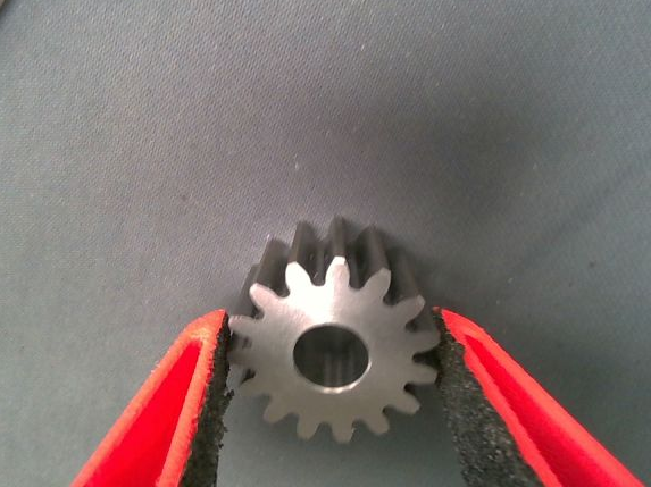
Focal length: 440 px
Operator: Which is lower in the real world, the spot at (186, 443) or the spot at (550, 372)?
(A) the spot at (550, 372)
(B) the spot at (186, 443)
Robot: A
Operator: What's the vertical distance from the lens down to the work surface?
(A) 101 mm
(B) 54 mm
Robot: A
